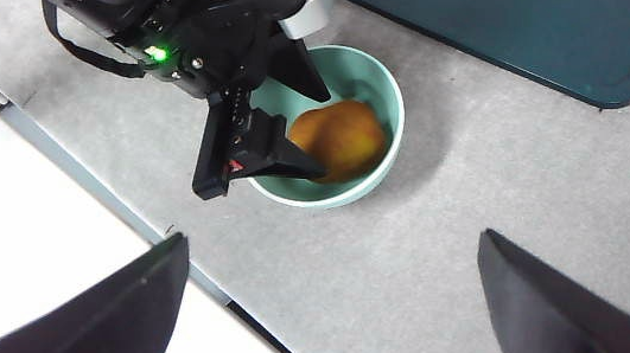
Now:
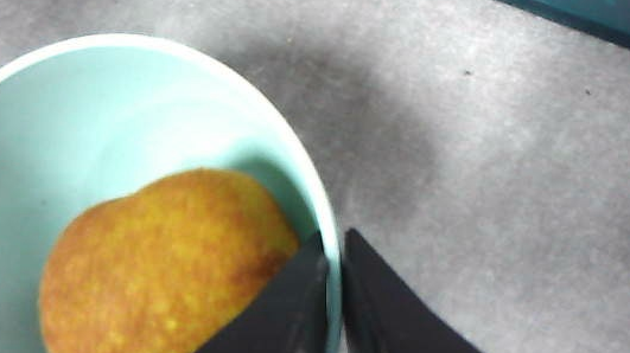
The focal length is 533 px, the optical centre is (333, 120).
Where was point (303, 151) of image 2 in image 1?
[389, 74]
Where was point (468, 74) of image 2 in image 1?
[452, 78]
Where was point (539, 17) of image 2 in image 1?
[482, 59]
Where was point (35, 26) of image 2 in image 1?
hidden
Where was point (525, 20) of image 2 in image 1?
[477, 60]
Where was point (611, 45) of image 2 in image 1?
[509, 71]
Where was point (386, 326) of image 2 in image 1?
on the gripper
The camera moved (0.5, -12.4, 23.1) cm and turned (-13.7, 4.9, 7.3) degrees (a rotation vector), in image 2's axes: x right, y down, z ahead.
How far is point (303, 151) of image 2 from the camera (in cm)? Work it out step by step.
Match in image 1: (389, 74)
Lens distortion: small
With the camera's turn undone = (389, 74) rotated by (13.7, -4.9, -7.3) degrees = (330, -63)
Disparity in y = -63 - 151 = -214 px
Pixels from centre = -63 - 120 = -183 px
Depth = (focal length * move down - pixels from centre * move ahead) / disparity = (533 * (-12.4) - (-183) * 23.1) / (-214) = (-6609.2 - (-4227.3)) / (-214) = -2381.9 / (-214) = 11.1 cm
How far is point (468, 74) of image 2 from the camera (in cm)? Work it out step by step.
Match in image 1: (452, 78)
Lens distortion: small
With the camera's turn undone = (452, 78) rotated by (13.7, -4.9, -7.3) degrees = (395, -66)
Disparity in y = -66 - 74 = -140 px
Pixels from centre = -66 - 120 = -186 px
Depth = (focal length * move down - pixels from centre * move ahead) / disparity = (533 * (-12.4) - (-186) * 23.1) / (-140) = (-6609.2 - (-4296.6)) / (-140) = -2312.6 / (-140) = 16.5 cm
